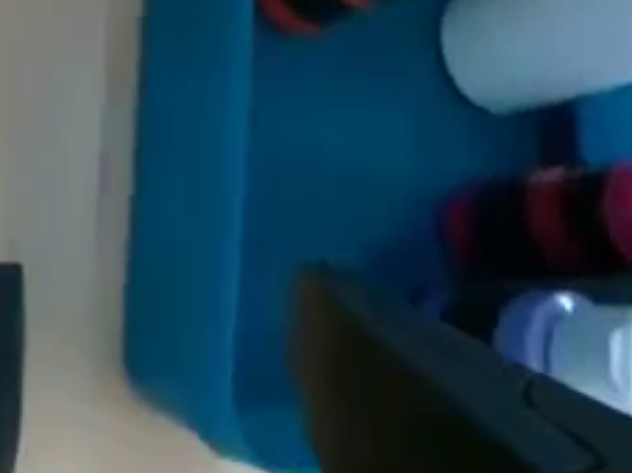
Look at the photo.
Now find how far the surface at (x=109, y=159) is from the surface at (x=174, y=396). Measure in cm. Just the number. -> 7.5
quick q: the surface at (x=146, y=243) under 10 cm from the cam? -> nope
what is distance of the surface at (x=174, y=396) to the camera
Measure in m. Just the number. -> 0.227
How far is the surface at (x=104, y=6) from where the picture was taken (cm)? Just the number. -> 26.4
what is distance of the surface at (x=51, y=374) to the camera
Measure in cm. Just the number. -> 24.6
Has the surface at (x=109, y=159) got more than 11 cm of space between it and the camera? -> yep
